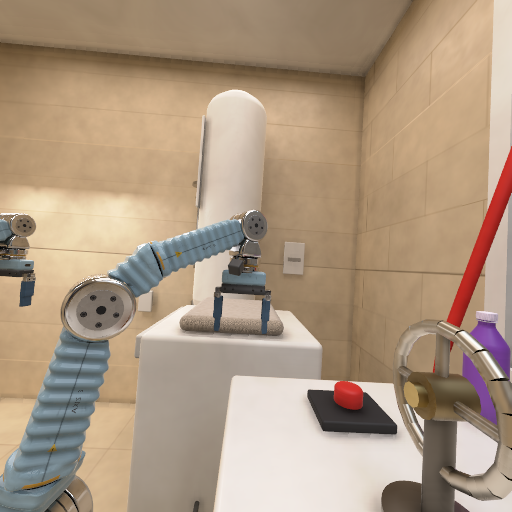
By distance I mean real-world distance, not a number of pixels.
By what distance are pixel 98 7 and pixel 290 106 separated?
1.41 m

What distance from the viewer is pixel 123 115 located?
6.321 feet

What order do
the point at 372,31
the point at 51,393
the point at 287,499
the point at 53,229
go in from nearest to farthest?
1. the point at 287,499
2. the point at 51,393
3. the point at 372,31
4. the point at 53,229

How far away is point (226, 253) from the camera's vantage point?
1480 millimetres

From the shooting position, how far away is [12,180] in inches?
73.94

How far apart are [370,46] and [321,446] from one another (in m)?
2.35

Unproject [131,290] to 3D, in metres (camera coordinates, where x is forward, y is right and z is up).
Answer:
(0.393, -0.199, -0.055)

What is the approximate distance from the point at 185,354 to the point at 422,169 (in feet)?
4.59

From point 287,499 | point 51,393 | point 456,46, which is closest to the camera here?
point 287,499

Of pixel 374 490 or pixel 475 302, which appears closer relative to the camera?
pixel 374 490

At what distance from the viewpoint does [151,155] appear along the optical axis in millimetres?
1924

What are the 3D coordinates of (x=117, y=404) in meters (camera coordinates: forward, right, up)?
(1.829, -1.032, -1.106)

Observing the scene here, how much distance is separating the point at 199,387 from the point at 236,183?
3.669 feet

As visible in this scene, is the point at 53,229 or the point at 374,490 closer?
the point at 374,490

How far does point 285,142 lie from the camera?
1967 millimetres

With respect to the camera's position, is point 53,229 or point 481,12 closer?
point 481,12

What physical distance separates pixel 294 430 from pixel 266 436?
0.170 ft

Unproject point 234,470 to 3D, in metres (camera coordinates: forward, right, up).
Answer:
(0.325, -0.028, -0.284)

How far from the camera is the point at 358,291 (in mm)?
1871

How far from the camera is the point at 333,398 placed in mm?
490

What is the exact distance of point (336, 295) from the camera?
76.31 inches

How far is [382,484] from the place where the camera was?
31.9 centimetres

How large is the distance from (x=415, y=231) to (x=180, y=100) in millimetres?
1926
